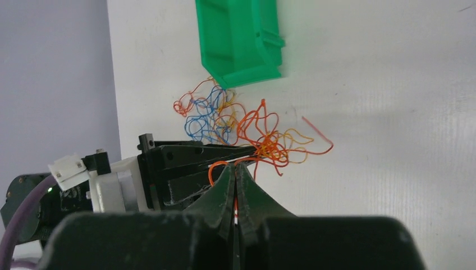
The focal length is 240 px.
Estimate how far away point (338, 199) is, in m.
0.374
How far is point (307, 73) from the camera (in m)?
0.381
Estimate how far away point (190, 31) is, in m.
0.524
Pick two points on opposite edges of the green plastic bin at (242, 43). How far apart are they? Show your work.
Real size ≈ 13.1 cm
Edge pixels: (200, 45), (280, 37)
Size in pixels = √((280 − 200)² + (45 − 37)²) = 80 px
